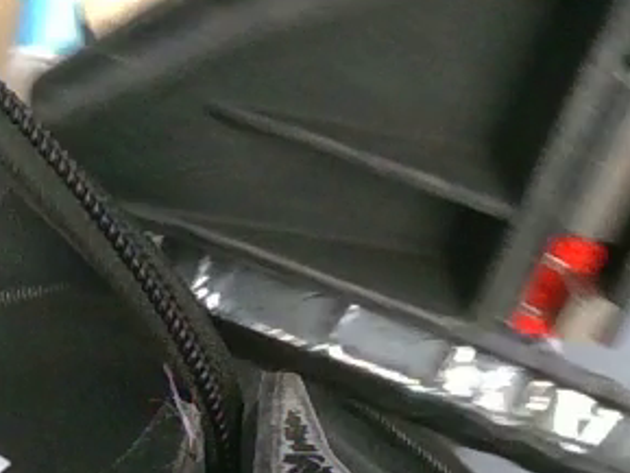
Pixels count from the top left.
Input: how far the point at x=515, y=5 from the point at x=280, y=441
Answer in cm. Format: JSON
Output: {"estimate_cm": 6.8}
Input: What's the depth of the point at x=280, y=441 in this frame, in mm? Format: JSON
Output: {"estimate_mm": 112}
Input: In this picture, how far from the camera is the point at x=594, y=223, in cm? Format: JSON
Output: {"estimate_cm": 14.1}
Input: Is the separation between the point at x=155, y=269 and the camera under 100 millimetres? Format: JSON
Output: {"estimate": false}
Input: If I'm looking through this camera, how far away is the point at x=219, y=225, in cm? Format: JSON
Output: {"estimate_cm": 15.6}
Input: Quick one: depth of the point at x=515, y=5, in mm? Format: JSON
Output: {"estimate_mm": 131}
